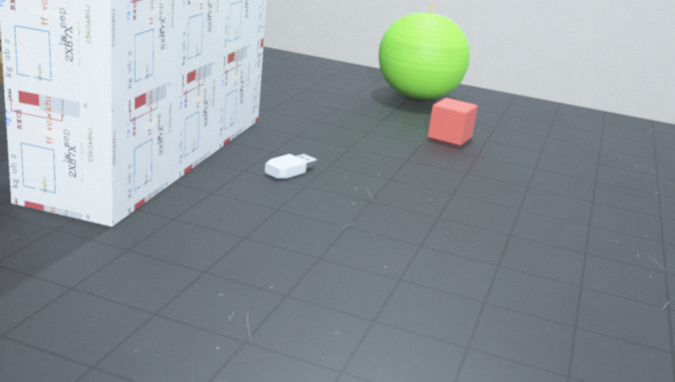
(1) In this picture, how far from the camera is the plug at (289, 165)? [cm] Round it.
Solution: 48 centimetres
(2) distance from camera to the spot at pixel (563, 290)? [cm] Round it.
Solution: 38 centimetres
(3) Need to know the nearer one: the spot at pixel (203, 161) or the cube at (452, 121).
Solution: the spot at pixel (203, 161)
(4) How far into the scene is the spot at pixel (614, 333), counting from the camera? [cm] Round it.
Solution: 35 centimetres
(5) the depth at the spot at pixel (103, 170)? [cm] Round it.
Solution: 38 centimetres
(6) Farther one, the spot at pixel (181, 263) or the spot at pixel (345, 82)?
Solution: the spot at pixel (345, 82)
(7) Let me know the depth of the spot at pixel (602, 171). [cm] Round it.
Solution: 56 centimetres
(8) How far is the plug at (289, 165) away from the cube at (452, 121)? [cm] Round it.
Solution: 16 centimetres
